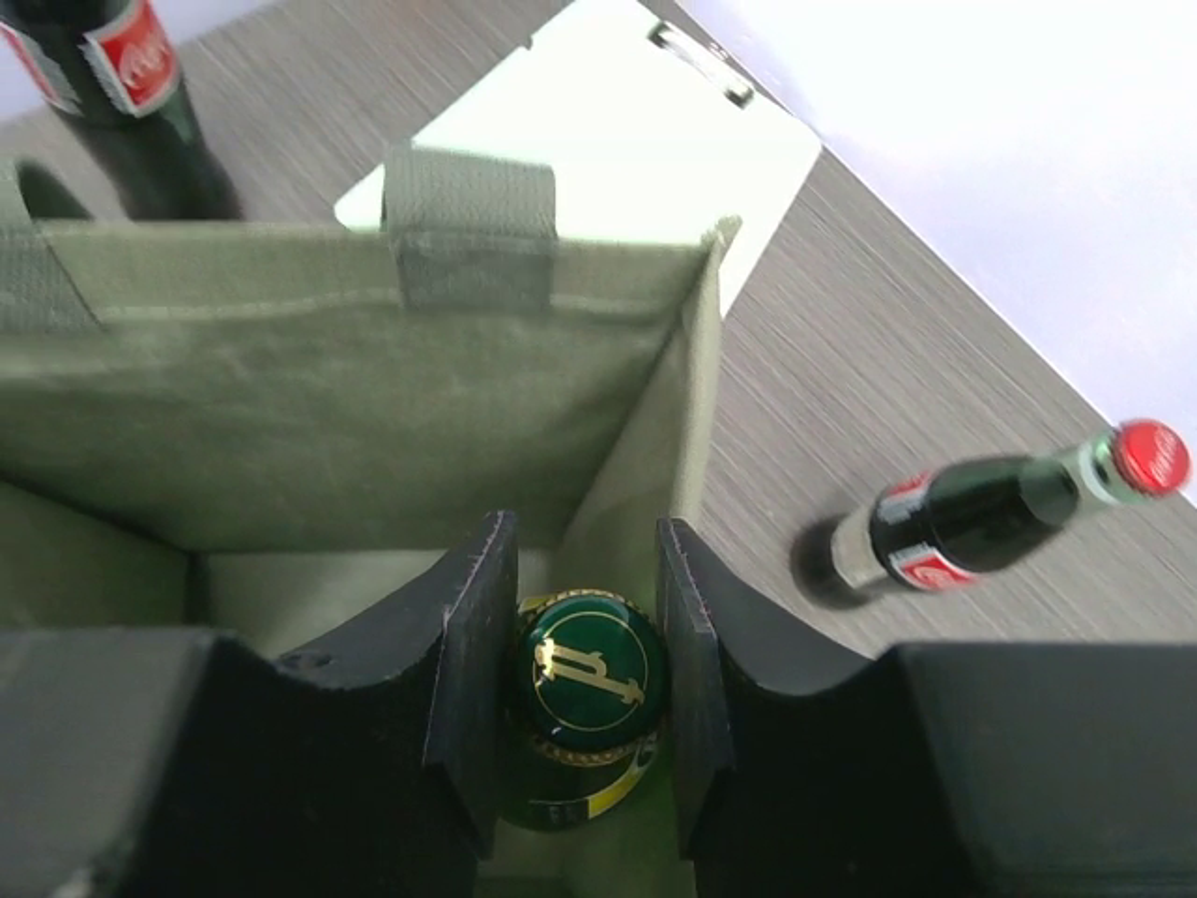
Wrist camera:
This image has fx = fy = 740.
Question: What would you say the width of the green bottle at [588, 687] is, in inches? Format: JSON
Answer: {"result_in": 1.0}

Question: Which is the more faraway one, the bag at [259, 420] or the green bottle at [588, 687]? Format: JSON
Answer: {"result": "bag"}

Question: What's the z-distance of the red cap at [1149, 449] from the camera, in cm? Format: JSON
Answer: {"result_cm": 25.0}

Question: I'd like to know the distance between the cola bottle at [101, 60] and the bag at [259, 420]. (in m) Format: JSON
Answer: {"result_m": 0.210}

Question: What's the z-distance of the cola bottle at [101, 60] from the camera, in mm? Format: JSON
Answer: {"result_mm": 322}

